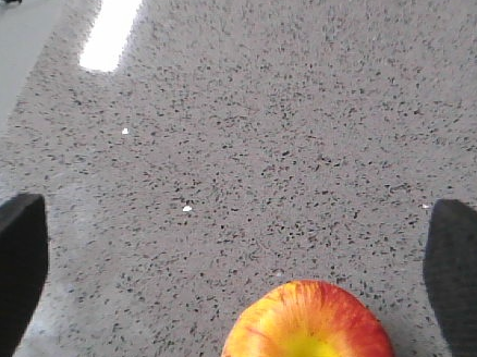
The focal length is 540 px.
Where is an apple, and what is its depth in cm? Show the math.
Location: (309, 336)
Endpoints: (231, 329), (383, 329)
Size in the image = 383 - 231 = 152 px
Real size ≈ 6.3 cm
Distance = focal length * real size / size in the image = 540 * 6.3 / 152 = 22.4 cm
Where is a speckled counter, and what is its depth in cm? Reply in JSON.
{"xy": [330, 22], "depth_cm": 39.0}
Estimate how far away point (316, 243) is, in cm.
29.6
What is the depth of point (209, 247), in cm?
30.3
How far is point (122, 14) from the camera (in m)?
0.42
